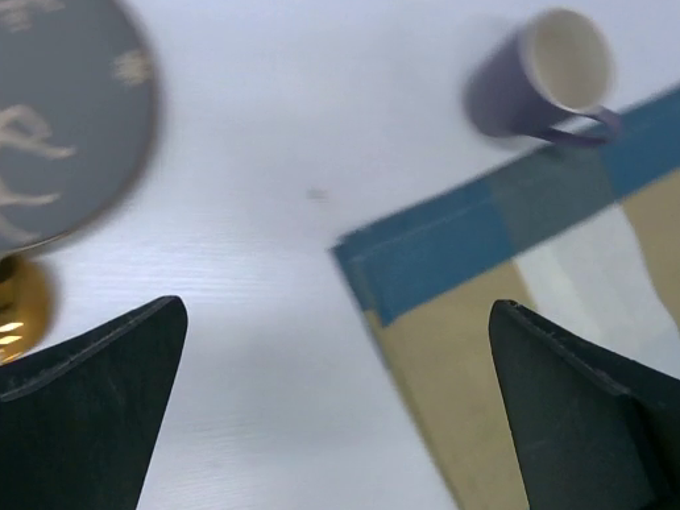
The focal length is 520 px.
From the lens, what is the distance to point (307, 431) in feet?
1.249

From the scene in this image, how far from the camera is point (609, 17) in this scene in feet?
1.696

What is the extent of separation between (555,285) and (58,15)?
44.2 centimetres

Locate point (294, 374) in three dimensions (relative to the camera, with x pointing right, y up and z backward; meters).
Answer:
(-0.033, -0.088, -0.382)

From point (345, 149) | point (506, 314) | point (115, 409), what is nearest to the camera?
point (115, 409)

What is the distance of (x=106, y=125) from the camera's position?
1.155 ft

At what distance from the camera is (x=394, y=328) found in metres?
0.408

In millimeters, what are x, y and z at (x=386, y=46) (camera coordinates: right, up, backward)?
(40, 177, -433)

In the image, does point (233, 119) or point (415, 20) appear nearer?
point (233, 119)

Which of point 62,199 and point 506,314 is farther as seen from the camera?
point 62,199

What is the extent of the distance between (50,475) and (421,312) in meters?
0.348

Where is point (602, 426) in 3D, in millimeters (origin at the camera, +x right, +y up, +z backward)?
(42, -27, -81)

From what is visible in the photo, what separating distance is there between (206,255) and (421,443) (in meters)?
0.221

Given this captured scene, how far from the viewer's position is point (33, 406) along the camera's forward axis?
0.082m

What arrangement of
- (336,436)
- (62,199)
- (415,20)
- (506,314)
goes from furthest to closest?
(415,20) > (336,436) > (62,199) > (506,314)

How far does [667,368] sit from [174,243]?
1.530 feet

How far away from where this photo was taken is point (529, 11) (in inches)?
19.12

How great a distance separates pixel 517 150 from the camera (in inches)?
18.20

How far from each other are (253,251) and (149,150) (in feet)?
0.334

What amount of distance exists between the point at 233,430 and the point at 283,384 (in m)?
0.047

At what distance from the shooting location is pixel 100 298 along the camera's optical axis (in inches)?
13.71

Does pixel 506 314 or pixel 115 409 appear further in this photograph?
pixel 506 314

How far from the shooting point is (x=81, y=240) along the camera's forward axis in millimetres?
348
